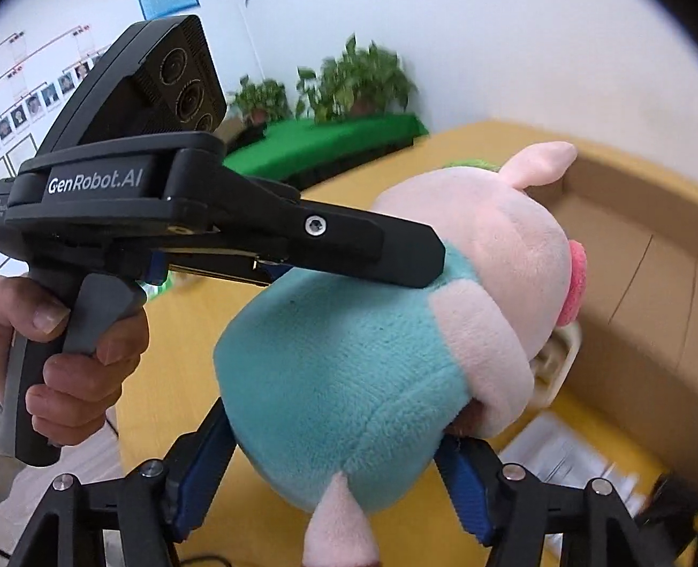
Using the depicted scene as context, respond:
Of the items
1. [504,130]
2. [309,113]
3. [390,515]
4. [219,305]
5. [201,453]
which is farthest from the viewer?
[309,113]

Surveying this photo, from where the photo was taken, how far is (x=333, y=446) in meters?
0.08

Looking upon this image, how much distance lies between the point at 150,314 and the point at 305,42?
5.856 feet

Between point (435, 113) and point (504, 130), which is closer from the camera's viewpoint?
point (504, 130)

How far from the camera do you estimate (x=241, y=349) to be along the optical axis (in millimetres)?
97

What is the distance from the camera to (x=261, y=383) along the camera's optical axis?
0.09 metres

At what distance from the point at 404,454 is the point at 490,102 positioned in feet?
3.92

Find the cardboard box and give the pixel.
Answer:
[651,292]

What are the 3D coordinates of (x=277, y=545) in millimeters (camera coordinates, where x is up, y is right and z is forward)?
(-160, -43, 151)

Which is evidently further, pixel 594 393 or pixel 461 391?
pixel 594 393

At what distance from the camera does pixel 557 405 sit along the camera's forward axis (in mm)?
188

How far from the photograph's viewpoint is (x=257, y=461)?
0.09 metres

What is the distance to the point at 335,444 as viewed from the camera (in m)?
0.08

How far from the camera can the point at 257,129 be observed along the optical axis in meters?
1.33

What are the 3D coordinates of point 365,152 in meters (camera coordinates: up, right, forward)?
(0.492, 0.065, 1.171)

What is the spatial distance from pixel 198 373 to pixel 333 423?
0.25m

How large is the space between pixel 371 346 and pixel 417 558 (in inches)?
5.77

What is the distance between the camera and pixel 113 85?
8.0cm
